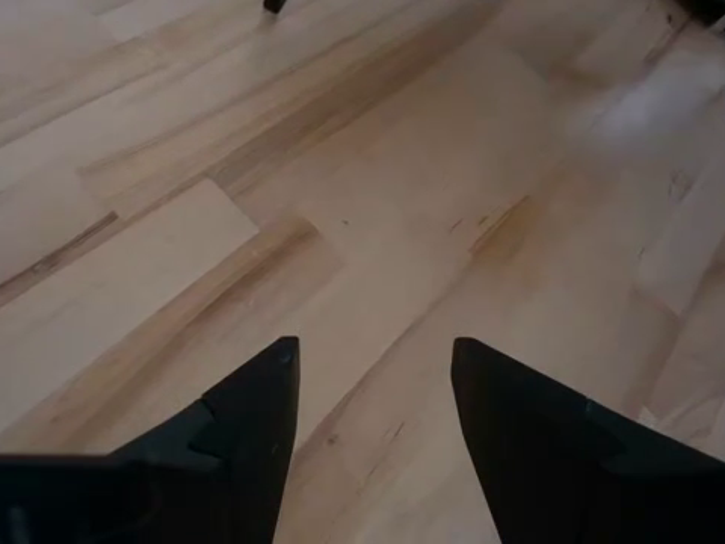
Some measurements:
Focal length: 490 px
Distance from camera: which is greater, the surface at (364, 334) or the surface at (191, 458)? Use a full sentence. Answer: Looking at the surface at (364, 334) and the surface at (191, 458), the one further back is the surface at (364, 334).
Distance from camera: which is greater, the surface at (494, 488) or the surface at (364, 339)? Use a full sentence. Answer: Looking at the surface at (494, 488) and the surface at (364, 339), the one further back is the surface at (364, 339).
Distance from camera: which is greater, the surface at (397, 248) or the surface at (50, 251)? Use a full sentence. Answer: Looking at the surface at (397, 248) and the surface at (50, 251), the one further back is the surface at (397, 248).
